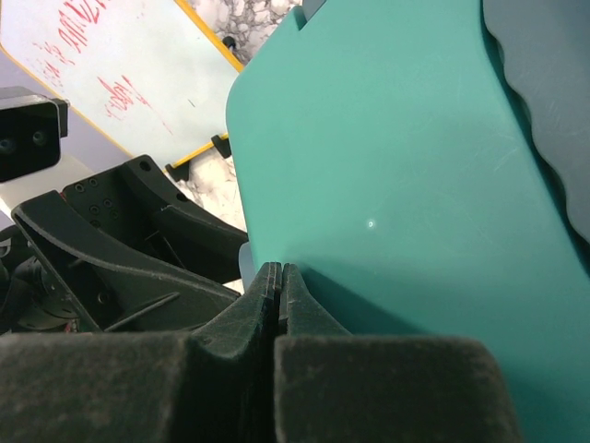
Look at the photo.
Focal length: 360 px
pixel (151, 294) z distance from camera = 17.9 cm.
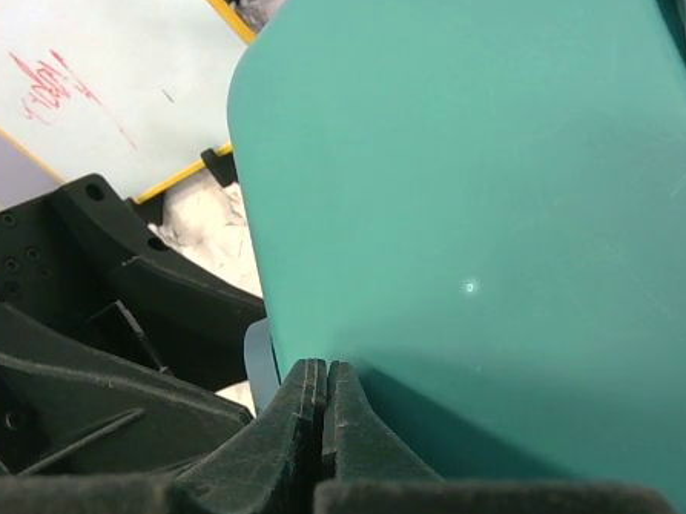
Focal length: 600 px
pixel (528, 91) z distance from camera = 11.3 cm.
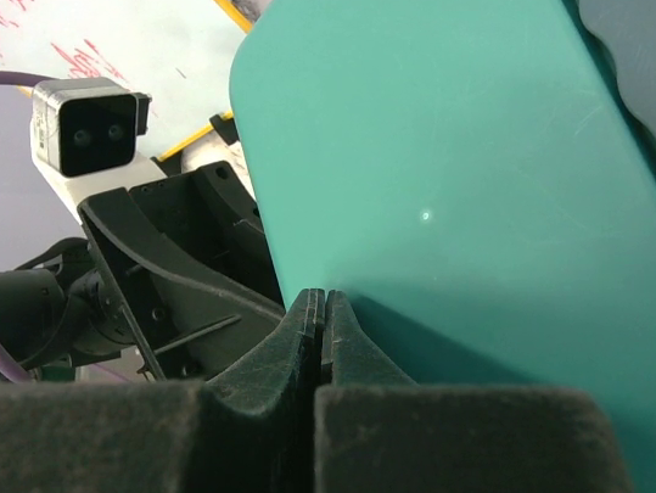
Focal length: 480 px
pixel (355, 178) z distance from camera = 14.5 cm.
